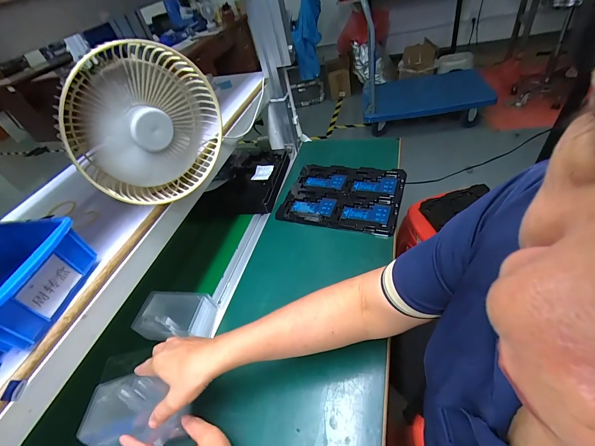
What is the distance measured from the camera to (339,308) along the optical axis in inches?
15.15

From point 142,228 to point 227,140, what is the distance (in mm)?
257

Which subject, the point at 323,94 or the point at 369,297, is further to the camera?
the point at 323,94

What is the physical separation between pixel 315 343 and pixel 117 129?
0.37 metres

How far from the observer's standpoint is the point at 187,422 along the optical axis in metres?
0.38

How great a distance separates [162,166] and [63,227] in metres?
0.14

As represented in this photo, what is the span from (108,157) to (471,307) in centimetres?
42.6

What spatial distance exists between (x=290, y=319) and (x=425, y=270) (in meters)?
0.18

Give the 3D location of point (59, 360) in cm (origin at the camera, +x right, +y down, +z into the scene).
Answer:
(-26.5, 15.3, 31.9)

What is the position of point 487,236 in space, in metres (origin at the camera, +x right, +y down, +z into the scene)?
(0.161, 0.011, 0.244)

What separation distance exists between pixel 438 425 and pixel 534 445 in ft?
0.29

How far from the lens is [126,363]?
0.51 metres

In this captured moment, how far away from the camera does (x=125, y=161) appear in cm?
36.7

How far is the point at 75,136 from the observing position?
0.34m

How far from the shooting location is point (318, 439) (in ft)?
1.25

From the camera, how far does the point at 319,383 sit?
0.43 metres

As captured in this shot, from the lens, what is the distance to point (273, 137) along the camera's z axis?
853 mm

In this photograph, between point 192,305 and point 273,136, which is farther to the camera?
point 273,136

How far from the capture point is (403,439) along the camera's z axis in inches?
24.42

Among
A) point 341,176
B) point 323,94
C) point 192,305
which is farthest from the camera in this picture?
point 323,94

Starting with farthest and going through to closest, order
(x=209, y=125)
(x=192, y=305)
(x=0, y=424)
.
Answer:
1. (x=192, y=305)
2. (x=209, y=125)
3. (x=0, y=424)

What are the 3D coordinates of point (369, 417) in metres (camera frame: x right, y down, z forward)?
(0.097, 0.263, 0.388)

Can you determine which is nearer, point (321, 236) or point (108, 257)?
point (108, 257)
